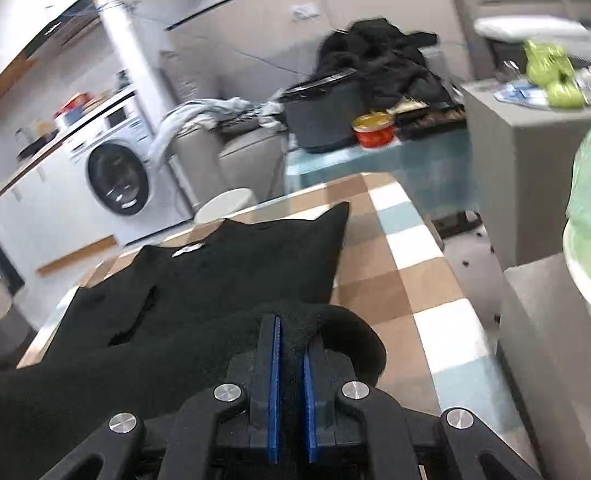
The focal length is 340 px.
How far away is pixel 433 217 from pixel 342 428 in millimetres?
1056

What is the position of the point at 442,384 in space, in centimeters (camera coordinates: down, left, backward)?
(10.7, -11.1, -22.0)

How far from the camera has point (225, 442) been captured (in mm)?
65

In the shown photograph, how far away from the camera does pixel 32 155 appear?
2.08m

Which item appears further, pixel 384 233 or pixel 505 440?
pixel 384 233

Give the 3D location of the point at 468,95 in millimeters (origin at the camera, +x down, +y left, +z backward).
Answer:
(-337, -407, -667)

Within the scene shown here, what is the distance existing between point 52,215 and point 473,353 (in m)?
2.95

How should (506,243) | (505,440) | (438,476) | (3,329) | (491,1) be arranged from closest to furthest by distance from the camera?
(438,476)
(505,440)
(506,243)
(3,329)
(491,1)

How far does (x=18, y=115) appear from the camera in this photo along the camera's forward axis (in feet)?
7.19

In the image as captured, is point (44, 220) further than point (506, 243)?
Yes

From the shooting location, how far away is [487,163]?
65.6 cm

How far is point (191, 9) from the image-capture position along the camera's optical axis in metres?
2.05

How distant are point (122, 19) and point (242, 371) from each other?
7.405 feet

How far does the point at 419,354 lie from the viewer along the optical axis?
0.25m

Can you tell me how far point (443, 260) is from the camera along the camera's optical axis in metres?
0.33

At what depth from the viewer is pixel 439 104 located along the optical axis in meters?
1.02

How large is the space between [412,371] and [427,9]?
268.1cm

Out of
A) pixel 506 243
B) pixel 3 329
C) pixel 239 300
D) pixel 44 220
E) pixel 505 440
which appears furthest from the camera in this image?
pixel 44 220

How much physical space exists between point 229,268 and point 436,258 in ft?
0.88

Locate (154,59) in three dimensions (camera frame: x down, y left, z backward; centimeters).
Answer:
(-114.0, 87.7, -177.4)

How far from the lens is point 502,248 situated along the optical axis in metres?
0.66

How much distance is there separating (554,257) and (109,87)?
2812 mm

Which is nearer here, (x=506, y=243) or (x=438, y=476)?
(x=438, y=476)
